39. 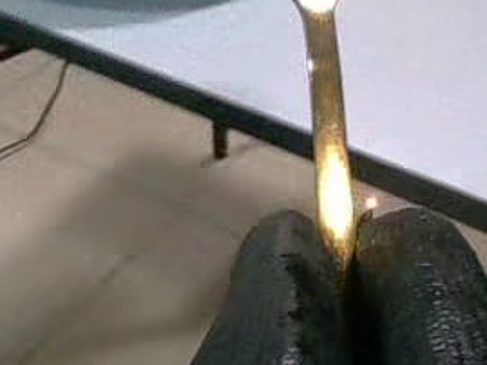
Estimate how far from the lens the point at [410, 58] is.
32.6cm
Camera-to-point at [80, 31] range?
35.5cm
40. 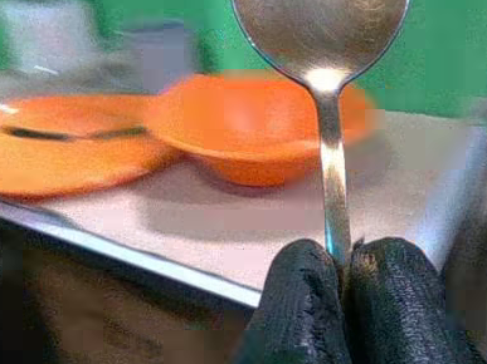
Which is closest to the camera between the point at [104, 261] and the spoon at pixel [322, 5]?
the spoon at pixel [322, 5]
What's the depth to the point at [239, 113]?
50.1cm
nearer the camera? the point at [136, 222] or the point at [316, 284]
the point at [316, 284]
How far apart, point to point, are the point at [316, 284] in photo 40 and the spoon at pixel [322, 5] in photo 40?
7.7cm
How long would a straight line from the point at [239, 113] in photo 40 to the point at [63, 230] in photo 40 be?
19.6cm
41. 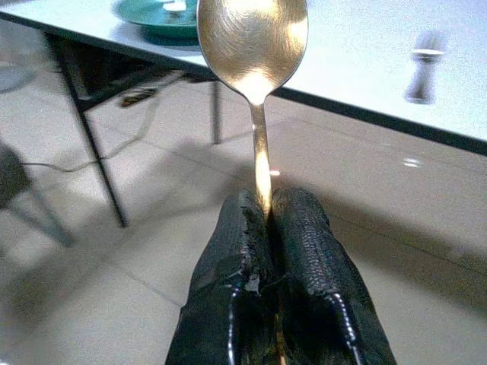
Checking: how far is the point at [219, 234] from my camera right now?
7.3cm
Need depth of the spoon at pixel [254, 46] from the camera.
12.7cm
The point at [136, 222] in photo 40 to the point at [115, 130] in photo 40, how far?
17.4cm
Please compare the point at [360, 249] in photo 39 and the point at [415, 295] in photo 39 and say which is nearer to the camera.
the point at [415, 295] in photo 39
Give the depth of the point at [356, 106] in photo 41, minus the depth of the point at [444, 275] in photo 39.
24.0cm
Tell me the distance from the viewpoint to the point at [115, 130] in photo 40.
54.1cm
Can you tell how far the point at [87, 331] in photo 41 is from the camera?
82.1cm
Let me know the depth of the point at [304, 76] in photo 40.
12.5cm
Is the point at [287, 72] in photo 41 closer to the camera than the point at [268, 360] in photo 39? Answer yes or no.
no
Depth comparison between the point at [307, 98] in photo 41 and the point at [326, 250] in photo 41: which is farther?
the point at [307, 98] in photo 41
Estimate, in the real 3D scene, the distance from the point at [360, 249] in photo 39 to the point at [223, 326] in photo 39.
2.7cm
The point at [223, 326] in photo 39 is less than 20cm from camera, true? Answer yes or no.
yes
